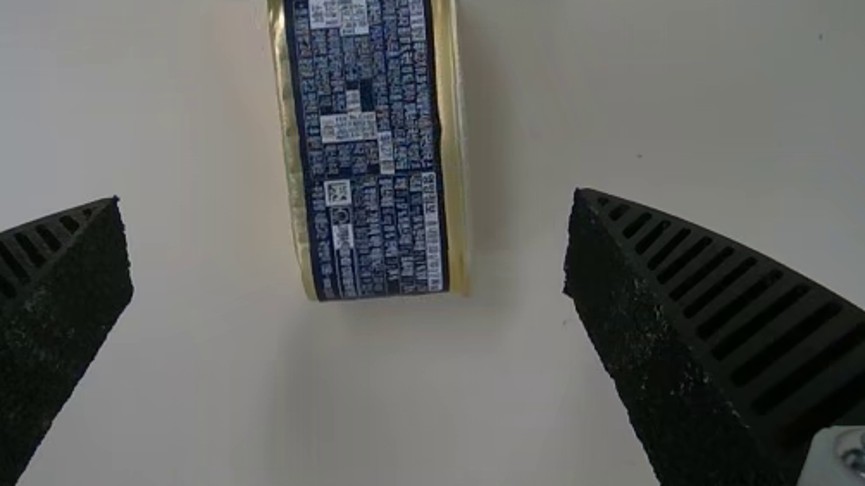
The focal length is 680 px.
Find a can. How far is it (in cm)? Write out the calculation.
Location: (366, 49)
Opposite edges: (283, 134), (463, 124)
Span in pixels = √((463 − 283)² + (134 − 124)²) = 180 px
True span ≈ 5.0 cm
Distance = focal length × true span ÷ span in pixels = 680 × 5.0 ÷ 180 = 18.9 cm
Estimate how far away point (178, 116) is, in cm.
23.8
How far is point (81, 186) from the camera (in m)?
0.241
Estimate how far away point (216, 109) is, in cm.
23.8
